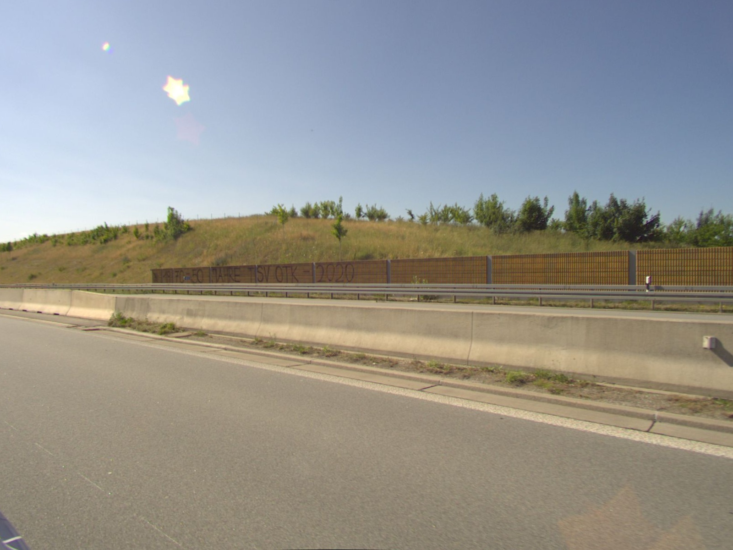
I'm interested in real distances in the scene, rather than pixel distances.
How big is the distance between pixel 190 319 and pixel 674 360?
10281 millimetres

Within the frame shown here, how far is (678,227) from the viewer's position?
4198 centimetres

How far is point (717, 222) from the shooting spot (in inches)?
1369

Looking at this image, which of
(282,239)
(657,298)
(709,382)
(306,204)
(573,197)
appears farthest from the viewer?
(306,204)

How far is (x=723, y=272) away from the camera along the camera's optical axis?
57.9ft

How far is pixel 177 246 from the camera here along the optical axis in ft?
198

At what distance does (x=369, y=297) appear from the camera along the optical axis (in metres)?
26.8

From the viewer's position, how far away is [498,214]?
1845 inches

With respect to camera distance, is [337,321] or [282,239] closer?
[337,321]

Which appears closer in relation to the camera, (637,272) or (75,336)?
(75,336)

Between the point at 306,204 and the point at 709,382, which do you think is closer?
the point at 709,382

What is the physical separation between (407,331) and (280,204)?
40.4 meters

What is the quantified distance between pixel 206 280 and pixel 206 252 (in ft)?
52.9

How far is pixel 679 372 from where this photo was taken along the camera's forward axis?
5597mm

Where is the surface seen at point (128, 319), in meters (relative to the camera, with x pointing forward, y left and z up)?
(13.43, 7.21, -1.32)

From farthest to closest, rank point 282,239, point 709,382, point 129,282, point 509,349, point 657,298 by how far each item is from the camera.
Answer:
point 129,282 → point 282,239 → point 657,298 → point 509,349 → point 709,382

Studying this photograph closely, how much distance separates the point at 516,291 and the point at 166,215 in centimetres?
5934

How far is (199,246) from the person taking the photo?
5607cm

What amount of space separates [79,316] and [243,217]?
58.8m

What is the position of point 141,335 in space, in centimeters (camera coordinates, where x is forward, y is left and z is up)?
(1148, 582, -151)

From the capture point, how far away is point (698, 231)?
35.4 meters

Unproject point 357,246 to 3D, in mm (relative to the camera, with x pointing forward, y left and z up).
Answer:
(39065, 794, 2372)

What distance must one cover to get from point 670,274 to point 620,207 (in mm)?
21204
